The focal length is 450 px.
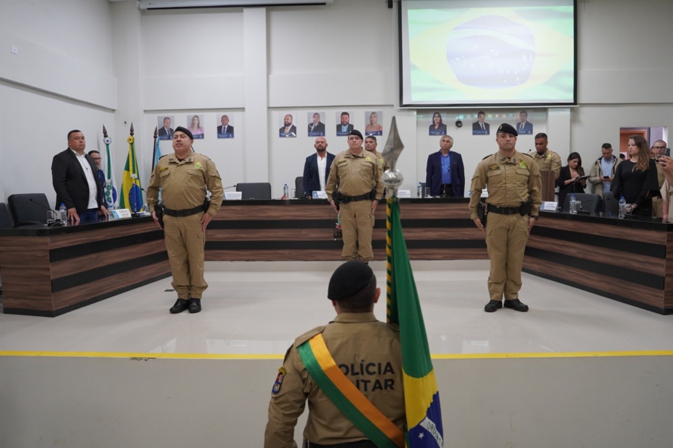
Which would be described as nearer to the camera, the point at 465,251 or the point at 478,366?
the point at 478,366

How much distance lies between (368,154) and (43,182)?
15.9ft

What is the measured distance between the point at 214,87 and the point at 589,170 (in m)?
7.11

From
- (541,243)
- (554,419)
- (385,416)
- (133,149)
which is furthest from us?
(133,149)

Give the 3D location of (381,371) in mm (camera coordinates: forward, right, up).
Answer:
(1326, 133, -435)

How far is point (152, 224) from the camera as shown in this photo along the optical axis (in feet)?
16.9

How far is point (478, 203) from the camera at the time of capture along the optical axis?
12.9 ft

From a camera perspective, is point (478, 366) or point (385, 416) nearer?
point (385, 416)

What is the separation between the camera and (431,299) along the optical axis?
4250 millimetres

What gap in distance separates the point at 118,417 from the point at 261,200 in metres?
3.58

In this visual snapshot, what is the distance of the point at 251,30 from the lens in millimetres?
8180

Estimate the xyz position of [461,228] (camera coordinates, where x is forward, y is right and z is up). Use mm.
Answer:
(5758, 1603, -54)

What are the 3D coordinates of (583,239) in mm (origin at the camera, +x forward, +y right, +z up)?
(4457, 2458, -157)

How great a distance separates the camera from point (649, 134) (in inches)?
330

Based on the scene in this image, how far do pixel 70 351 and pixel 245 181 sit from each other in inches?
236

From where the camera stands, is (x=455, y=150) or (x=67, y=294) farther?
(x=455, y=150)

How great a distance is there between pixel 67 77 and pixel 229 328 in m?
5.78

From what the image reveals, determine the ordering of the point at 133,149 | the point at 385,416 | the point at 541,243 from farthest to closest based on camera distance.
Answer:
the point at 133,149
the point at 541,243
the point at 385,416

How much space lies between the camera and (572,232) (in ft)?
15.2

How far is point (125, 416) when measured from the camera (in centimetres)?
256

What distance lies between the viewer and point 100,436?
256 centimetres

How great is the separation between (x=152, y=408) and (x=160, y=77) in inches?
291

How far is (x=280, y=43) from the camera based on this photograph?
8.34m
